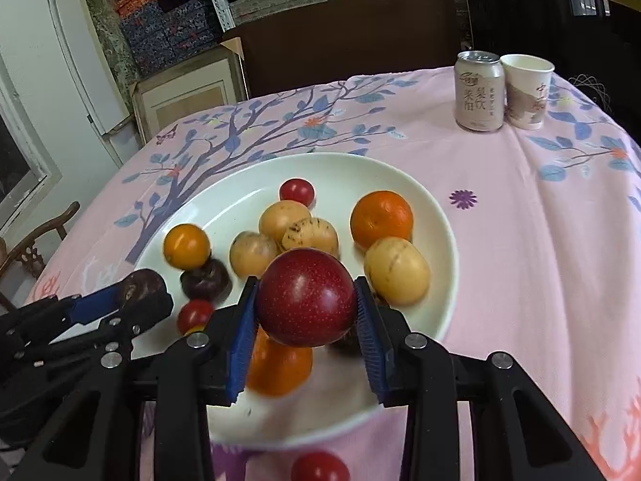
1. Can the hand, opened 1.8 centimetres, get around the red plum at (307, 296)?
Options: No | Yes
No
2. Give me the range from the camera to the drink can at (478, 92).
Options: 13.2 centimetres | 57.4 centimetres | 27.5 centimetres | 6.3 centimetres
27.5 centimetres
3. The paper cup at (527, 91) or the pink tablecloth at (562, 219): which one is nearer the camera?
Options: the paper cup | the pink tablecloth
the pink tablecloth
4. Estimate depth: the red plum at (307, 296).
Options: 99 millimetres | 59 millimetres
99 millimetres
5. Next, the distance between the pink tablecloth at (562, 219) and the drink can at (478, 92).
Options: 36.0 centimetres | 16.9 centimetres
16.9 centimetres
